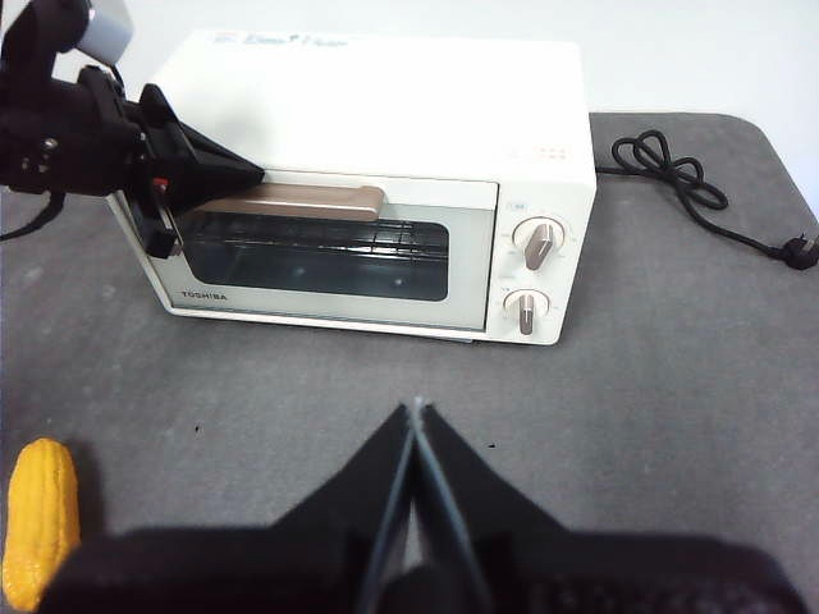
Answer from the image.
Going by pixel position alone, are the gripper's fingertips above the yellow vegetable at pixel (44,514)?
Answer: yes
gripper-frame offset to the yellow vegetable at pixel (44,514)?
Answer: left by 26 cm, down by 21 cm, forward by 21 cm
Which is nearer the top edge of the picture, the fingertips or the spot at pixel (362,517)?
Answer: the fingertips
